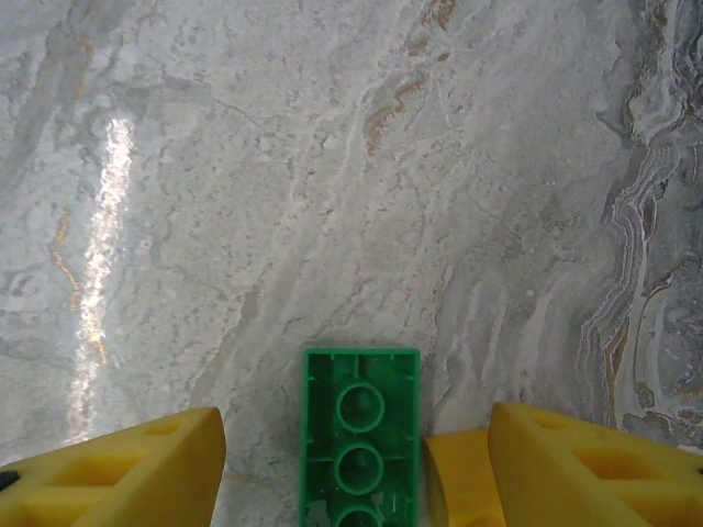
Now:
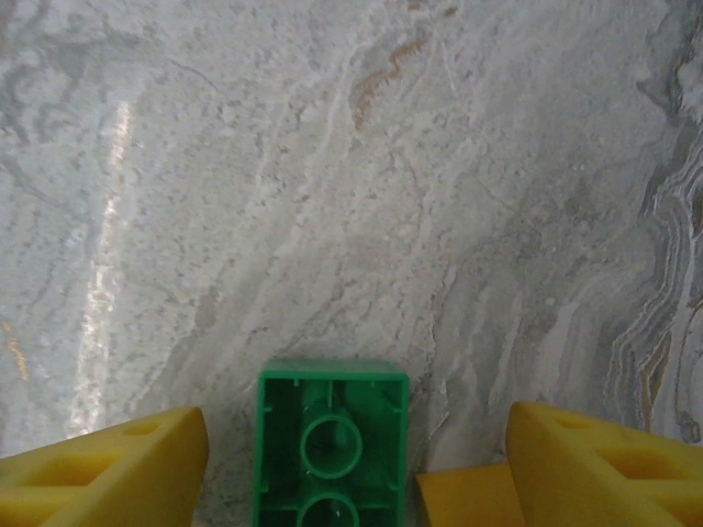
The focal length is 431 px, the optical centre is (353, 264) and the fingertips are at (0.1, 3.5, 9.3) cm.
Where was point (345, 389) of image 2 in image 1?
[366, 366]
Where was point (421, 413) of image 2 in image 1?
[427, 386]
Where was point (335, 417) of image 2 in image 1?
[362, 384]
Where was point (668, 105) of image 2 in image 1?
[622, 131]
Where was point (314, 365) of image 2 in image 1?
[343, 345]
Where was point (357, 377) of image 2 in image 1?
[379, 352]
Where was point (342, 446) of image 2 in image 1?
[366, 409]
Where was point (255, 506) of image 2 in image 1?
[303, 456]
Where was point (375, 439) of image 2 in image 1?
[391, 406]
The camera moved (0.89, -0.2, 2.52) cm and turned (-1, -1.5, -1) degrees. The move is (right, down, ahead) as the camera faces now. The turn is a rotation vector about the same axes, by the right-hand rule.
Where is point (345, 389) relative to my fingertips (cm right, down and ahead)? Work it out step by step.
Same point in image 1: (366, 366)
Lens distortion: small
With the camera's turn undone = (366, 366) rotated by (1, 1.5, 1) degrees = (376, 359)
Parallax in x = 376 - 345 = 31 px
Pixels from centre = 376 - 353 = 23 px
Depth = (focal length · move right - pixels from centre · move ahead) / parallax = (431 · 0.89 - 23 · 2.52) / 31 = (383.59 - 57.96) / 31 = 325.63 / 31 = 10.5 cm
Right of the camera = (x - centre x) · depth / focal length = (345 - 353) · 10.5 / 431 = -0.2 cm
Down from the camera = (y - centre y) · depth / focal length = (389 - 264) · 10.5 / 431 = 3.0 cm
From the fingertips = (right, down, depth) - fingertips = (-0.2, 3.0, 10.5) - (0.1, 3.5, 9.3) = (-0.3, -0.5, 1.2) cm
Between the fingers? maybe
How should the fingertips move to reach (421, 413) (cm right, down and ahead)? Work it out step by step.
Same point in image 1: (427, 386)
Lens distortion: small
With the camera's turn undone = (427, 386) rotated by (1, 1.5, 1) degrees = (436, 380)
Parallax in y = 380 - 413 = -33 px
Pixels from centre = 380 - 264 = 116 px
Depth = (focal length · move down - pixels from centre · move ahead) / parallax = (431 · (-0.2) - 116 · 2.52) / (-33) = (-86.2 - 292.32) / (-33) = -378.52 / (-33) = 11.5 cm
Right of the camera = (x - centre x) · depth / focal length = (421 - 353) · 11.5 / 431 = 1.8 cm
Down from the camera = (y - centre y) · depth / focal length = (413 - 264) · 11.5 / 431 = 4.0 cm
From the fingertips = (right, down, depth) - fingertips = (1.8, 4.0, 11.5) - (0.1, 3.5, 9.3) = (1.7, 0.5, 2.2) cm
Between the fingers? no
